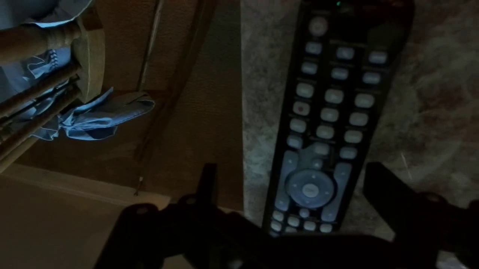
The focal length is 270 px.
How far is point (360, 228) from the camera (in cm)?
19.1
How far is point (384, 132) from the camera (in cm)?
15.9
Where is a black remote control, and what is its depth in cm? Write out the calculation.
Location: (351, 31)
Edge pixels: (282, 107), (377, 123)
Apparent size = √((377 − 282)² + (123 − 107)²) = 96 px
Actual size ≈ 4.6 cm
Depth = focal length × actual size / apparent size = 270 × 4.6 / 96 = 12.9 cm
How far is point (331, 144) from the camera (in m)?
0.140
